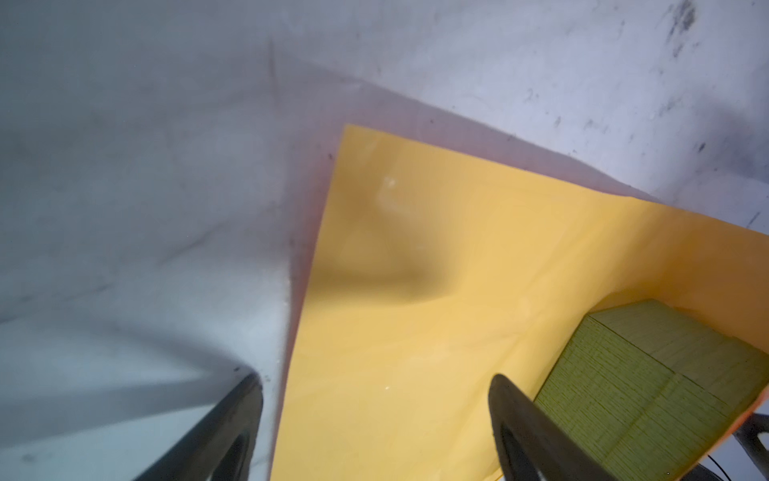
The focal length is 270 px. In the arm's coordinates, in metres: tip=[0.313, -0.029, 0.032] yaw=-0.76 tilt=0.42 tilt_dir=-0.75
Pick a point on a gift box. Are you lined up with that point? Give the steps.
Gift box: at (650, 374)
Going straight down, the gripper lands at: (362, 353)
Offset right in the picture ≈ 0.173 m
Offset up in the picture ≈ -0.057 m
Picture right, in the arm's axes = (cos(yaw), sin(yaw)) = (cos(-0.76), sin(-0.76)) = (0.725, -0.689)
Picture up, in the arm's axes = (-sin(yaw), cos(yaw)) = (0.689, 0.725)
Move = offset right × picture right + offset up × picture up = 0.173 × (0.725, -0.689) + (-0.057) × (0.689, 0.725) = (0.086, -0.161) m
New position = tip + move = (0.313, -0.029) + (0.086, -0.161) = (0.399, -0.190) m
Distance to move = √(0.086² + (-0.161)²) = 0.183 m
Lined up (within 0.02 m)? 0.183 ≥ 0.02, so no
